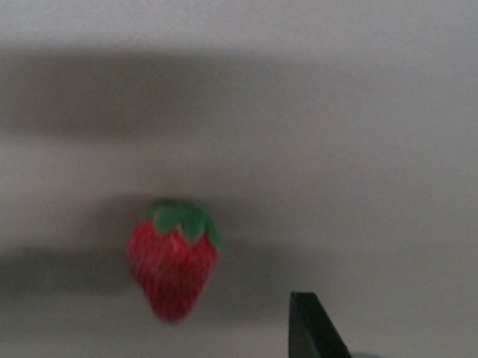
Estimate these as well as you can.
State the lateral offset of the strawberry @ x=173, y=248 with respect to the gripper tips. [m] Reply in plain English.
The side offset from the fingertips to the strawberry @ x=173, y=248 works out to 0.011 m to the right.

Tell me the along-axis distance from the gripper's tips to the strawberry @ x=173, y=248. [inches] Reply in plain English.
The approach depth from the fingertips to the strawberry @ x=173, y=248 is about 0.4 in.

